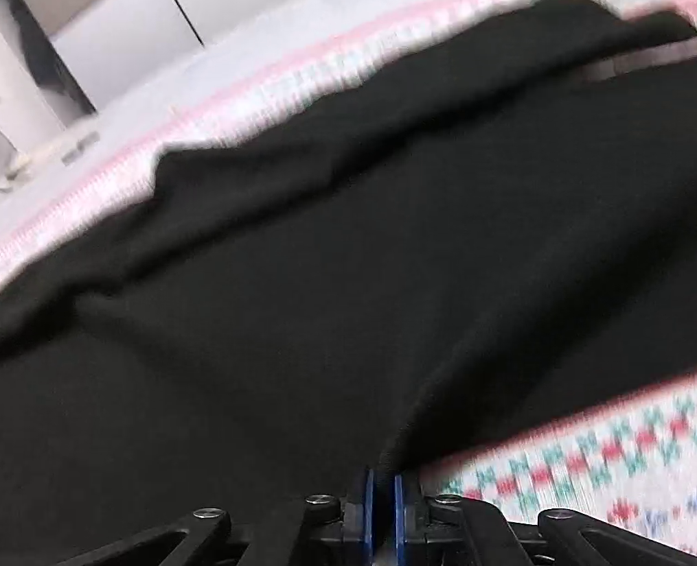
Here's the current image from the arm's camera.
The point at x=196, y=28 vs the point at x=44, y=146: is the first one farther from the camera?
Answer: yep
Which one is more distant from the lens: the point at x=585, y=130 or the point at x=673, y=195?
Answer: the point at x=585, y=130
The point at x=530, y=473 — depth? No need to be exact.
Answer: 13cm
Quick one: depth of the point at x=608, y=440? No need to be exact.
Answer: 13cm
